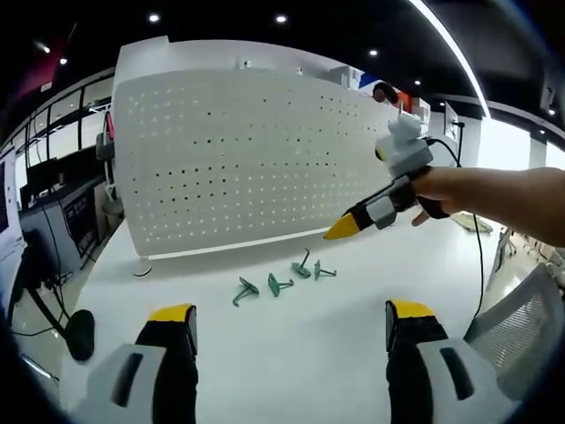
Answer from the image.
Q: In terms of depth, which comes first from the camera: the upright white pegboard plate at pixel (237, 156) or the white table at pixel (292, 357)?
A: white table
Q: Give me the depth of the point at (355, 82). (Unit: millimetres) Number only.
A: 2395
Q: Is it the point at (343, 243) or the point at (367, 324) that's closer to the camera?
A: point at (367, 324)
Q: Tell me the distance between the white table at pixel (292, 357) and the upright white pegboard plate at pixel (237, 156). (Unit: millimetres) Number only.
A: 340
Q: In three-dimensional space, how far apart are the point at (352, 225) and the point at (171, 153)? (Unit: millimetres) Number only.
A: 319
